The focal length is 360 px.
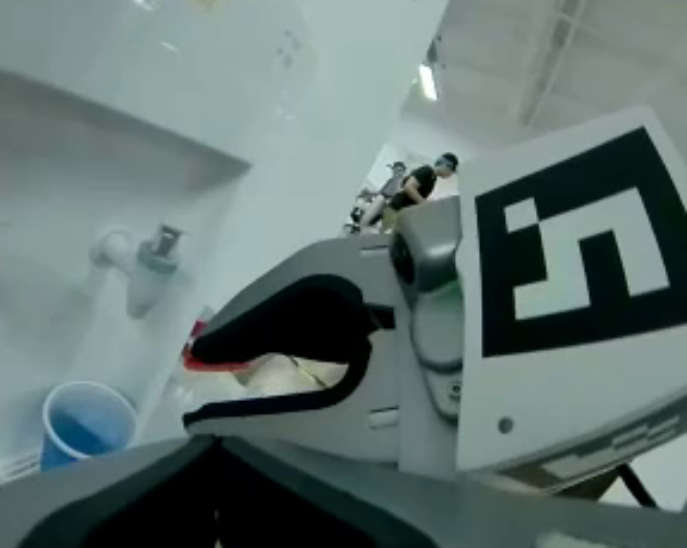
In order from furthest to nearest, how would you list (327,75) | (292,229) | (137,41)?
1. (292,229)
2. (327,75)
3. (137,41)

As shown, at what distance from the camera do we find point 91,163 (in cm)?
14.9

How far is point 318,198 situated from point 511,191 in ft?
3.443

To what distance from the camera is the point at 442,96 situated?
5.169 m

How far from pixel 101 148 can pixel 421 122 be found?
5.707m

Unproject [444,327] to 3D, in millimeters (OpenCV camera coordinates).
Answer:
(31, 16, 114)

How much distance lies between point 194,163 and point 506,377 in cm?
20.4

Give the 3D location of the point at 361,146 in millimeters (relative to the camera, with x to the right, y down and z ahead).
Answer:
(73, -424, 1214)

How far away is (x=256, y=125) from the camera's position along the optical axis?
0.210 meters

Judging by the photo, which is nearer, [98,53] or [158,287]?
[98,53]

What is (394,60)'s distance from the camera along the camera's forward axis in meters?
1.098

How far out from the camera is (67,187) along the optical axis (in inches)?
5.69

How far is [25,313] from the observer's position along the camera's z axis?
0.155 meters

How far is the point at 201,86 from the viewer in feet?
0.506

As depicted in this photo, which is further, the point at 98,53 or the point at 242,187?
the point at 242,187

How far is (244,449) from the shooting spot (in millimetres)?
96

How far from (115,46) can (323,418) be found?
162mm

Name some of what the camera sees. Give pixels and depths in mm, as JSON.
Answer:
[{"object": "cup", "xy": [84, 427], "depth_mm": 239}]
